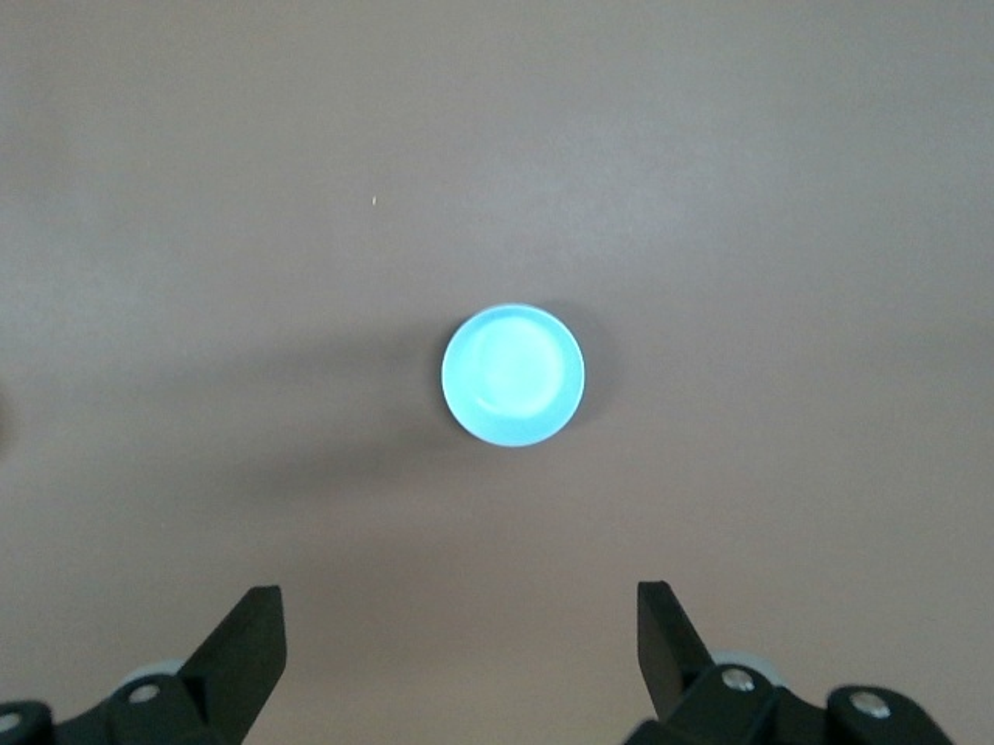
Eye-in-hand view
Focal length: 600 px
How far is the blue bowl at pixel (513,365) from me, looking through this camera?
about 21 in

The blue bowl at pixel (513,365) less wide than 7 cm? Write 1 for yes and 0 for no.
0

